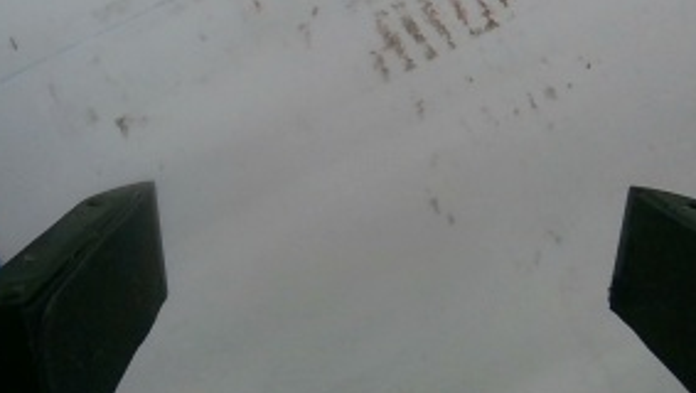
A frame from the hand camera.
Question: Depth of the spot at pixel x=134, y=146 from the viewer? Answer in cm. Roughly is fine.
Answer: Roughly 23 centimetres

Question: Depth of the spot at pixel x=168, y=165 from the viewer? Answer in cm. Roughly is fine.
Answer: Roughly 23 centimetres

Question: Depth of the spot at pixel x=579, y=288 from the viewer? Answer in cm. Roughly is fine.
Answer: Roughly 26 centimetres

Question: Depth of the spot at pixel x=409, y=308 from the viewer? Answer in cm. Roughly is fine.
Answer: Roughly 25 centimetres

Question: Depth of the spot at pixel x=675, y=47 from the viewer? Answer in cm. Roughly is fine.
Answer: Roughly 26 centimetres

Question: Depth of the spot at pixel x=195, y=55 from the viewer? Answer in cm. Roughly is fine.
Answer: Roughly 23 centimetres

